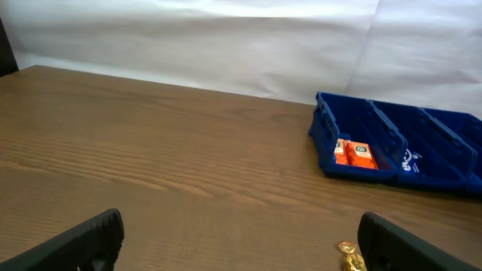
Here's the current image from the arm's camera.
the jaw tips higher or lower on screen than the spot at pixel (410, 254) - higher
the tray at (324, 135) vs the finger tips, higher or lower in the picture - higher
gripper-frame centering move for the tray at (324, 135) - right: 123 mm and down: 100 mm
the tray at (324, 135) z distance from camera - 391 mm
